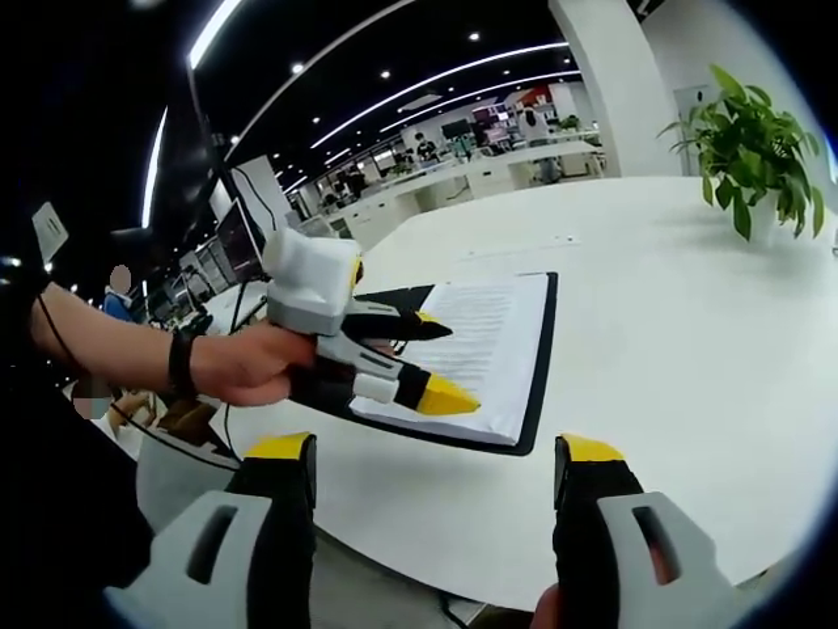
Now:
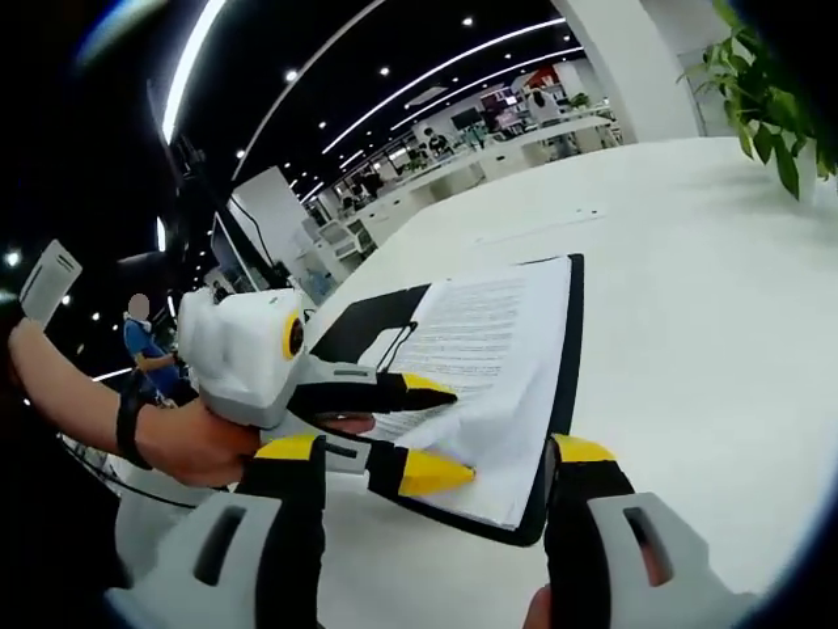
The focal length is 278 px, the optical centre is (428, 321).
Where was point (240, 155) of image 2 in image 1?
[234, 140]
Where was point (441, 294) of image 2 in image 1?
[443, 294]
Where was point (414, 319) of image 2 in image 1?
[420, 312]
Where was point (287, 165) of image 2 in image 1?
[276, 156]
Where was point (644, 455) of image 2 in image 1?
[596, 401]
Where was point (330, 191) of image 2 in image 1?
[312, 186]
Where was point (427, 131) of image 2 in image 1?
[417, 136]
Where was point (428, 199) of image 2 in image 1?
[413, 206]
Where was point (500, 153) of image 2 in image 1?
[487, 169]
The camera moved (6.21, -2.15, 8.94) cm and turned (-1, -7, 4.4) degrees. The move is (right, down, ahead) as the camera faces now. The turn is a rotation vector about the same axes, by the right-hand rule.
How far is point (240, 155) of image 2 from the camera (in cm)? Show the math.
Same point in image 1: (234, 140)
Lens distortion: too large to triangulate
Estimated depth ≈ 281.4 cm
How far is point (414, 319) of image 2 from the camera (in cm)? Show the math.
Same point in image 1: (420, 312)
Lens distortion: small
Corrected for the turn = (420, 312) rotated by (1, 7, -4.4) degrees = (453, 306)
Shift in x = 453 − 414 = 39 px
Pixels from centre = 453 − 428 = 25 px
Depth = (focal length × move right − pixels from centre × move ahead) ÷ shift = (278 × 6.21 − 25 × 8.94) ÷ 39 = (1726.38 − 223.5) ÷ 39 = 1502.88 ÷ 39 = 38.5 cm
